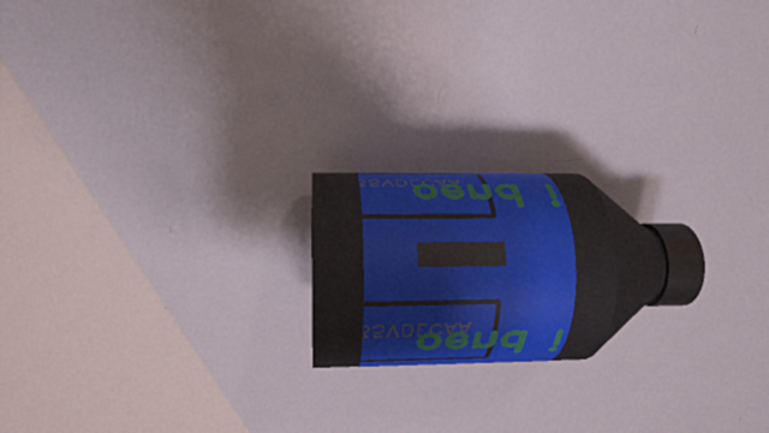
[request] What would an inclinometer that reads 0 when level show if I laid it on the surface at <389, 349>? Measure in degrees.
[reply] 18
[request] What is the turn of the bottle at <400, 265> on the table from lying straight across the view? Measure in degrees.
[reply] 3
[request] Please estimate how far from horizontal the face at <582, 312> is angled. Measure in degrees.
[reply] 6
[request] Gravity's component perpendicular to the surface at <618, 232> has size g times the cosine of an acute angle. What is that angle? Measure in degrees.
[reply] 59
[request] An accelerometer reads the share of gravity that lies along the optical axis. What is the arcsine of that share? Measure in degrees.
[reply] 63
